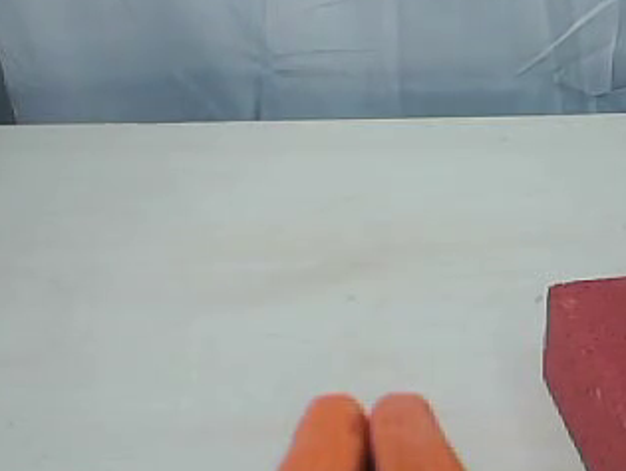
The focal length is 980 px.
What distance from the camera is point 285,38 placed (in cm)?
71.3

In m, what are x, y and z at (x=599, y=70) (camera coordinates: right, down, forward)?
(0.208, -0.120, 0.700)

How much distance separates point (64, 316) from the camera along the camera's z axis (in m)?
0.495

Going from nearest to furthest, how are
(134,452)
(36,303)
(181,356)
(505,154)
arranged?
(134,452) < (181,356) < (36,303) < (505,154)

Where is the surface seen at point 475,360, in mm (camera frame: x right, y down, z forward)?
(74, 57, 443)

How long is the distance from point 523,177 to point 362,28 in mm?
181

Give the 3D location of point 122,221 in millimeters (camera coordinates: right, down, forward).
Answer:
(-111, -8, 579)

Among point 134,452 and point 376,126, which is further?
point 376,126

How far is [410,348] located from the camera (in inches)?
17.90

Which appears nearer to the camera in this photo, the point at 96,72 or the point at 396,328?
the point at 396,328

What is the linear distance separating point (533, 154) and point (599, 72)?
118 millimetres

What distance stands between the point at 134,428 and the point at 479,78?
0.404 meters

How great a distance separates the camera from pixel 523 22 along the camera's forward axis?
2.257ft

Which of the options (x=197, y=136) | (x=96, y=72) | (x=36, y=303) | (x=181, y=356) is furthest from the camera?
(x=96, y=72)

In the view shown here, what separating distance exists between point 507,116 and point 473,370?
1.093 ft

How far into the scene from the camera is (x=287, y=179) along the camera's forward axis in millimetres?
617

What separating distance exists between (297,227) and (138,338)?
12.6 centimetres

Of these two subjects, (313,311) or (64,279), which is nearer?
(313,311)

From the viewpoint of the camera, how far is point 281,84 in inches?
28.77

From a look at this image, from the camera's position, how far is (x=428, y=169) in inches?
24.28

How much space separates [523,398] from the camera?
41.9 cm

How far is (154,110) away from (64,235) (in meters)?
0.209

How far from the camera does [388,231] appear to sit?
21.72 inches
